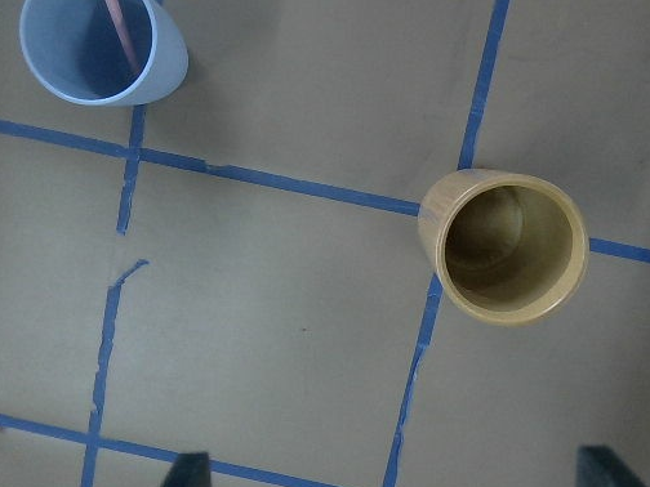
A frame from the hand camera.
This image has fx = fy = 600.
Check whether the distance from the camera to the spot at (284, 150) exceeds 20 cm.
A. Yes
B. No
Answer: A
